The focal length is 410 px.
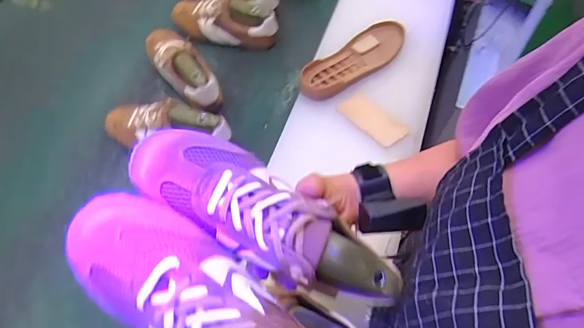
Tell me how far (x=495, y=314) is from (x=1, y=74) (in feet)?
3.662

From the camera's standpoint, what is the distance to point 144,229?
0.276 meters

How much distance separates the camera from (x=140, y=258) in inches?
10.67

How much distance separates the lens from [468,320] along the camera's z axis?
0.250 meters

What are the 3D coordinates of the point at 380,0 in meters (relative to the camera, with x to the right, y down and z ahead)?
(0.233, -0.430, 1.065)

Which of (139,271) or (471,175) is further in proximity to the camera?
(471,175)

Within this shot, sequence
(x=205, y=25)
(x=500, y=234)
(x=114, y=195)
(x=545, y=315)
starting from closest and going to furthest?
1. (x=545, y=315)
2. (x=500, y=234)
3. (x=114, y=195)
4. (x=205, y=25)

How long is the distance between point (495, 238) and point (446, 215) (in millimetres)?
46

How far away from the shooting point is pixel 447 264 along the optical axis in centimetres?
28.6

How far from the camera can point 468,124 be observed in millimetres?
428

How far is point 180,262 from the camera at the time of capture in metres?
0.279

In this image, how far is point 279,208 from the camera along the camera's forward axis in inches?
13.08

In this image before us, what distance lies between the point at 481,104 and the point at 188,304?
337 millimetres

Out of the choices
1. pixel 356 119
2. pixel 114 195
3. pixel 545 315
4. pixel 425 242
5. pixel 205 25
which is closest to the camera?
pixel 545 315

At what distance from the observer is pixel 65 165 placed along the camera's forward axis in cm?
82.8

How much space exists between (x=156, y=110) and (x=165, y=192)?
0.508 m

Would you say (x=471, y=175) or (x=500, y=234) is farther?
(x=471, y=175)

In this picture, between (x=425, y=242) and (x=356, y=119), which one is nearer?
(x=425, y=242)

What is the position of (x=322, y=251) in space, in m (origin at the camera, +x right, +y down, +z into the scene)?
(0.025, 0.070, 0.326)

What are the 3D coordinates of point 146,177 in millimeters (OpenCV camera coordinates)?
(-111, 11, 310)

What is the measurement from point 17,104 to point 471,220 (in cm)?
105.0

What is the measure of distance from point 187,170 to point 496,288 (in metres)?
0.232

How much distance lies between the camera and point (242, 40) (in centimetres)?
92.3
